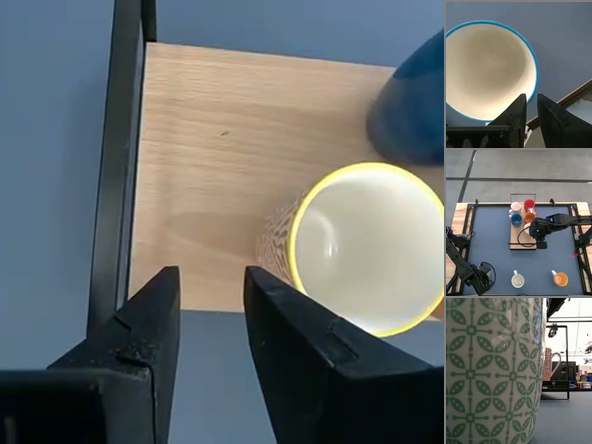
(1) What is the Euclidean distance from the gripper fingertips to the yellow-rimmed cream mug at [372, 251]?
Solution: 17.6 cm
